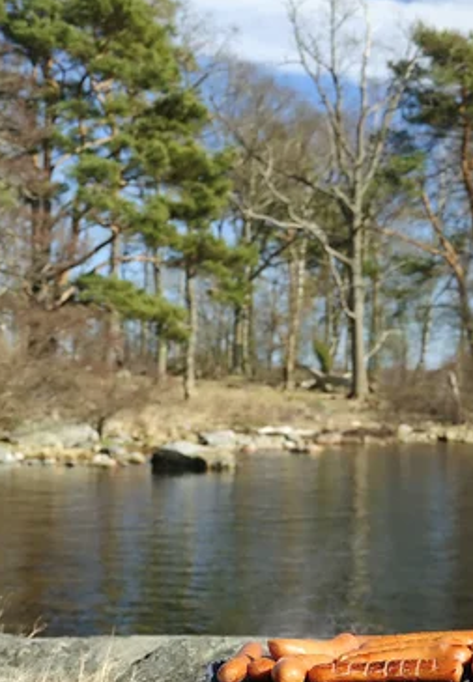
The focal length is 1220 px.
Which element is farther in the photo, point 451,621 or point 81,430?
point 81,430

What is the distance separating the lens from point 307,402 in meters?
39.5

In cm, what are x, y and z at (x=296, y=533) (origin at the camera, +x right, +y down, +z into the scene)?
(86, 276, 1758)

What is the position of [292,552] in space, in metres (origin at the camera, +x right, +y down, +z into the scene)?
(0.73, 2.74, 15.90)

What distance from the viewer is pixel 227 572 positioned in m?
14.4

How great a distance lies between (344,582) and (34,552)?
4205mm

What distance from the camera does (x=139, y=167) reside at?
34947 millimetres

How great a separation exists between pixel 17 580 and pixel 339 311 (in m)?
38.8

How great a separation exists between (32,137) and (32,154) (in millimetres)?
814

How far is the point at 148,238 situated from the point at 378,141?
11.5 metres

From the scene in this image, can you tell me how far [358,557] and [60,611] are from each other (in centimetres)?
464

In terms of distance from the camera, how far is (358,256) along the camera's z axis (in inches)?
1638

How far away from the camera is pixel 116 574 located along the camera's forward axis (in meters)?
14.2

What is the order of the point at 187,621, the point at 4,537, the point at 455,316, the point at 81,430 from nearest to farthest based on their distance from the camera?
the point at 187,621 → the point at 4,537 → the point at 81,430 → the point at 455,316

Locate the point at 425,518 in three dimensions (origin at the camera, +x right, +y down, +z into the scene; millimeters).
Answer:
(2945, 2773, 19217)

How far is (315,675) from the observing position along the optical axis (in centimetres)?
424

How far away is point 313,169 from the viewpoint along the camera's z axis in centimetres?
4661

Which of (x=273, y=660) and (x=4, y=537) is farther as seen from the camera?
(x=4, y=537)

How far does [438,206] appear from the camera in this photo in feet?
156

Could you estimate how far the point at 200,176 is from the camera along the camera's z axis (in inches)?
1420

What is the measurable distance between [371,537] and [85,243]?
19.3 m

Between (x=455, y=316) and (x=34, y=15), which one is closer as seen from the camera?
(x=34, y=15)

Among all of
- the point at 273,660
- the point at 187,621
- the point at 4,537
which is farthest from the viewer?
the point at 4,537
